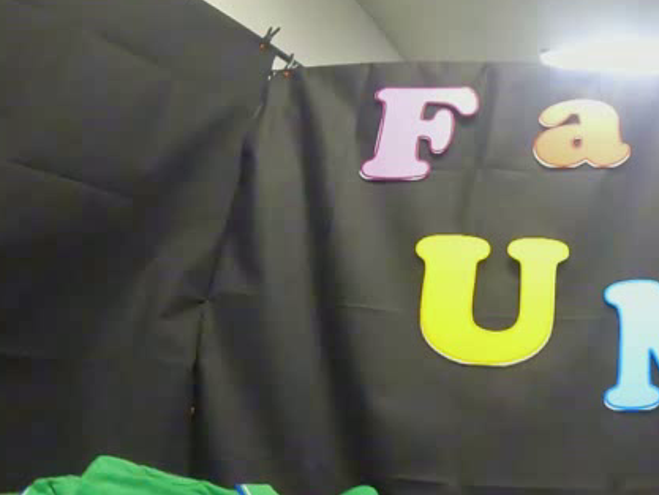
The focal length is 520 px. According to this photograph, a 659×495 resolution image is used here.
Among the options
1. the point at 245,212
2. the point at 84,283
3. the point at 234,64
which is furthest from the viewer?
the point at 234,64

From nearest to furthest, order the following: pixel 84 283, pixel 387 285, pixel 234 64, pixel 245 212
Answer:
pixel 84 283
pixel 387 285
pixel 245 212
pixel 234 64

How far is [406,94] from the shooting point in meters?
1.318

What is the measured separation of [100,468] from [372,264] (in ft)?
2.613

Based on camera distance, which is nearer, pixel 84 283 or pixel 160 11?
pixel 84 283

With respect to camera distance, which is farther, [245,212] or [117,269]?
[245,212]

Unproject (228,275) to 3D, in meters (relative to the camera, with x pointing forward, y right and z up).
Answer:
(1.196, -0.238, -0.068)

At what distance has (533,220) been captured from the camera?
3.556 feet

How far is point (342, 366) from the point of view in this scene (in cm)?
107.0

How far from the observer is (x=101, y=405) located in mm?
938

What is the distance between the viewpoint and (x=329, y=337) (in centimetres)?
110.2

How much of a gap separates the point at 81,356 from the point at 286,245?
53.3 centimetres

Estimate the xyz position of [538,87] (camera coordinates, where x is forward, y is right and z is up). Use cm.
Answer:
(122.5, 50.8, 49.8)

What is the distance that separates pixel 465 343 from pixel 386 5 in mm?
2302

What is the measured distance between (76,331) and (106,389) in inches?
5.72

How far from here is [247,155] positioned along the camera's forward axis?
1.340 m

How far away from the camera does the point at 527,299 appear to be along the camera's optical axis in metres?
1.015

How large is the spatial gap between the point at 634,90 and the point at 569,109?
0.631 feet

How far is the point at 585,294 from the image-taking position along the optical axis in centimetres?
96.3

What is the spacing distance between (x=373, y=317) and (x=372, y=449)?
0.318 meters

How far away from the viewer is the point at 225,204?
4.228ft

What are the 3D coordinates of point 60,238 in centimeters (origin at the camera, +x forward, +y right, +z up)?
(93.0, -54.3, 4.2)

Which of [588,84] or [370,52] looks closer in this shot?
[588,84]
